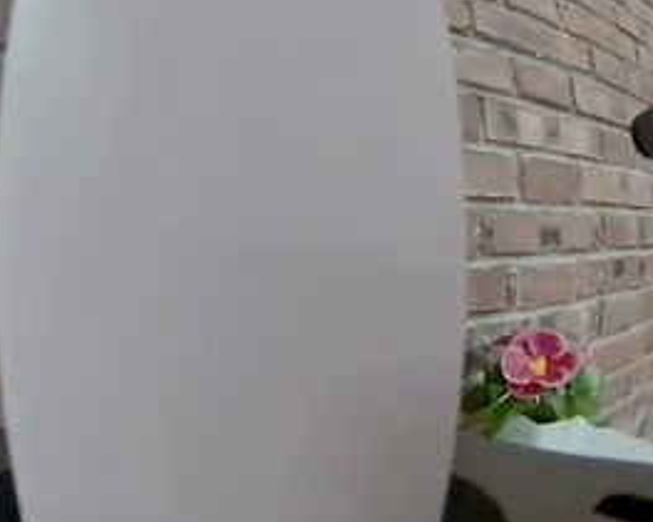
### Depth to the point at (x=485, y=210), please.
0.39 m

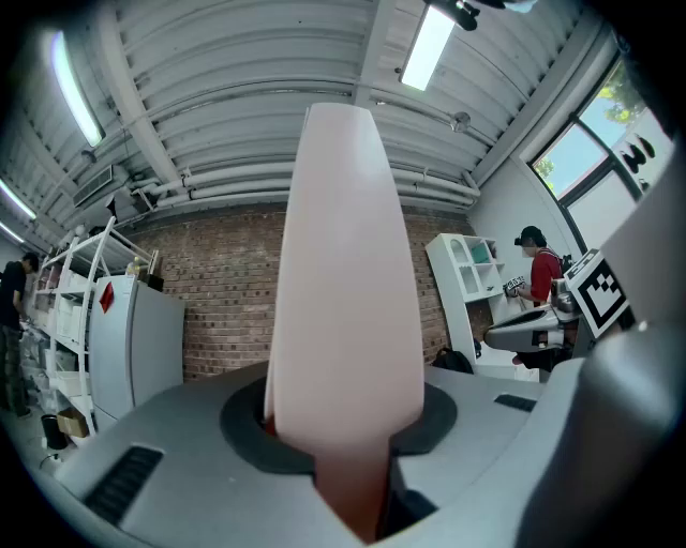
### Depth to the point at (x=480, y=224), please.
1.96 m

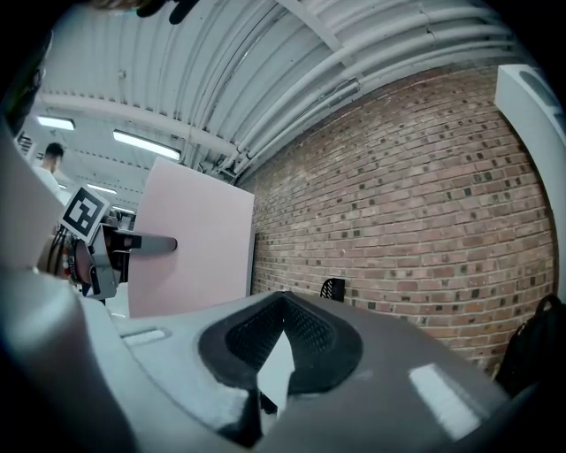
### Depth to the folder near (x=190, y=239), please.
0.23 m

